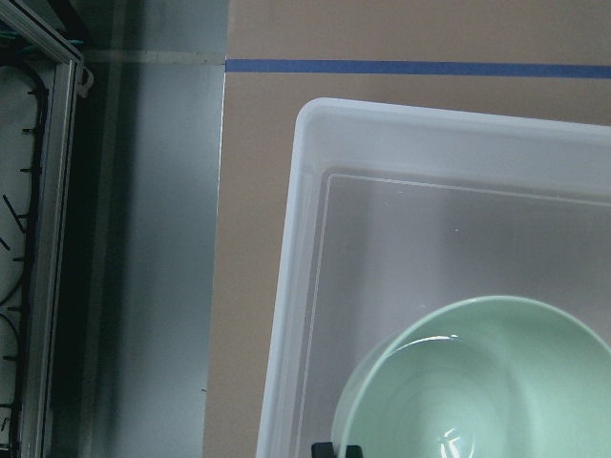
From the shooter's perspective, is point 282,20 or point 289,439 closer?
point 289,439

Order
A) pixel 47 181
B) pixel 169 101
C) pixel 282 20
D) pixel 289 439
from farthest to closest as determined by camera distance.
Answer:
pixel 169 101
pixel 47 181
pixel 282 20
pixel 289 439

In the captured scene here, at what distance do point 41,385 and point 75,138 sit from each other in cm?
64.6

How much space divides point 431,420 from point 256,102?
0.246 metres

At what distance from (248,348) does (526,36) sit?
0.307 metres

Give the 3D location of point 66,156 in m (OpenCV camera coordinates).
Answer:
(-0.612, -0.194, 1.134)

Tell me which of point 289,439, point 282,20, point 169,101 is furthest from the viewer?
point 169,101

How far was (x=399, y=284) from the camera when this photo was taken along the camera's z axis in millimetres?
315

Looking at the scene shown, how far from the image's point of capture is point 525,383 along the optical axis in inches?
8.53

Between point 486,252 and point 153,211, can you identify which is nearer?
point 486,252

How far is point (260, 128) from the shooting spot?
334mm

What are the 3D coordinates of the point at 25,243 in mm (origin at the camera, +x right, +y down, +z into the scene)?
(-698, 30, 1102)

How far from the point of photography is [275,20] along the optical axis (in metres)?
0.342

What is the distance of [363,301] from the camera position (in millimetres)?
316

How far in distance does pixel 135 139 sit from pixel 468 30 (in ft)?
3.453

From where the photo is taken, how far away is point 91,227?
1186mm

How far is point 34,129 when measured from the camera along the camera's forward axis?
112.2 centimetres

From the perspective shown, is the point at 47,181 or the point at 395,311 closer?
the point at 395,311

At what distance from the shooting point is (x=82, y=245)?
118.5cm

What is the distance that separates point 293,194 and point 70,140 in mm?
1117

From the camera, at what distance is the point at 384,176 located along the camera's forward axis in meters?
0.322

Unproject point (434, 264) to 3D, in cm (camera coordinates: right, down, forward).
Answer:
(9.1, 2.4, 31.5)

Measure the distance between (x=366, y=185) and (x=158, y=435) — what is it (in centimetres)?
104.7
